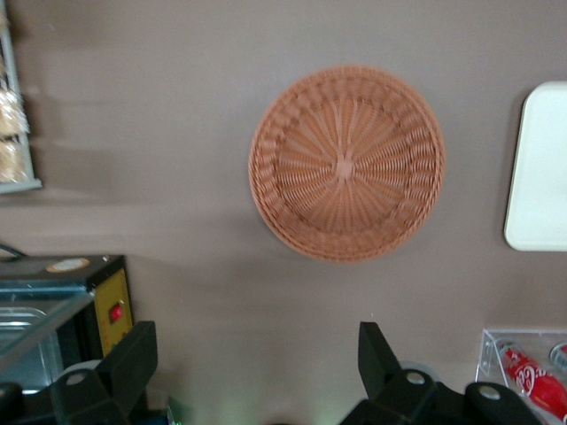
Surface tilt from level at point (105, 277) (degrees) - 89 degrees
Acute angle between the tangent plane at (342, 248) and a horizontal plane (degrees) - 56 degrees
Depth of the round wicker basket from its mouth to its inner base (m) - 0.050 m
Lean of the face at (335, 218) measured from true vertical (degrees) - 84 degrees
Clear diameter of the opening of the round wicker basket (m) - 0.274 m
